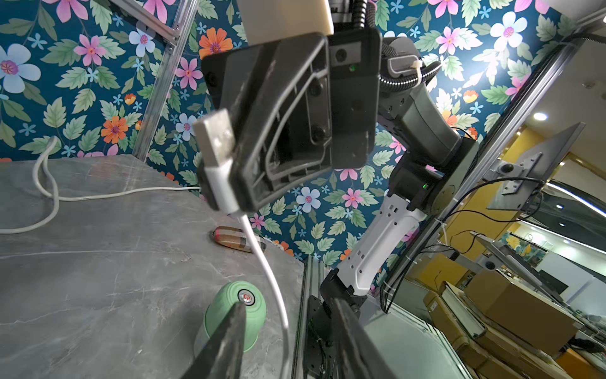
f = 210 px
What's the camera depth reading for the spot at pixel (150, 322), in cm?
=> ~33.3 cm
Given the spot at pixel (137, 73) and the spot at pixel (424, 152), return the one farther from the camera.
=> the spot at pixel (137, 73)
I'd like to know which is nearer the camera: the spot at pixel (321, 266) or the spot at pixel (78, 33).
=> the spot at pixel (78, 33)
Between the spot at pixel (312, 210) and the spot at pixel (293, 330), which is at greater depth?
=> the spot at pixel (312, 210)
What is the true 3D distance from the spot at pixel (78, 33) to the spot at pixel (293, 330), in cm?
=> ~76.9 cm
